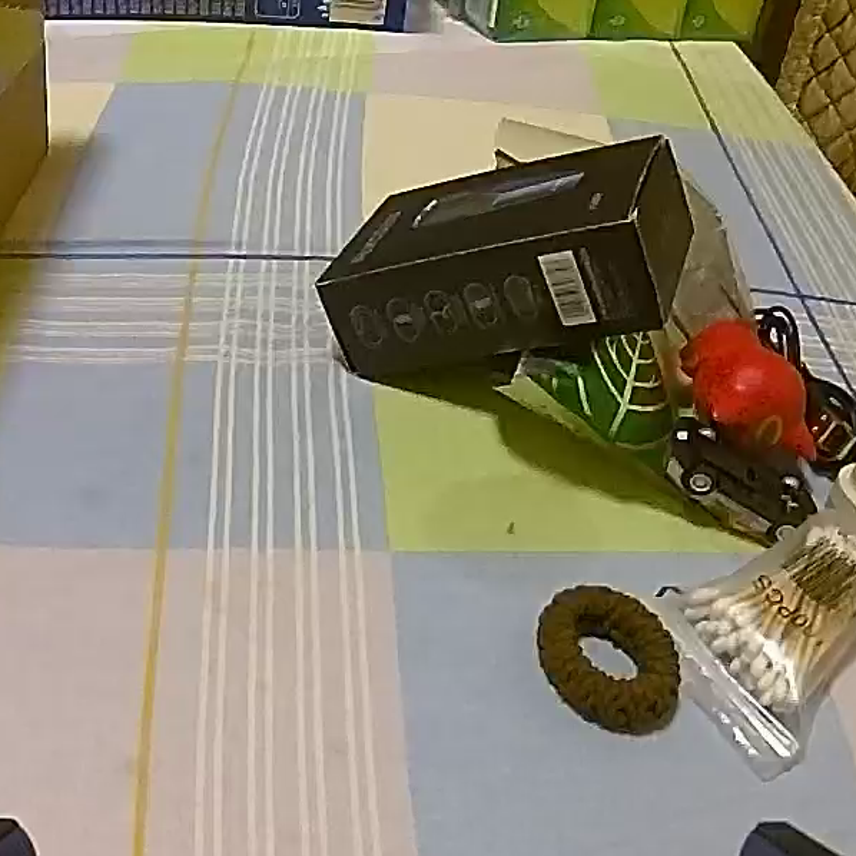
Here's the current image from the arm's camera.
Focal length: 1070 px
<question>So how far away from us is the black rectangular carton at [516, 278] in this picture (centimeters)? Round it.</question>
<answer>36 centimeters.</answer>
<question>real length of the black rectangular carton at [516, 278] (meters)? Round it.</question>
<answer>0.14 meters.</answer>
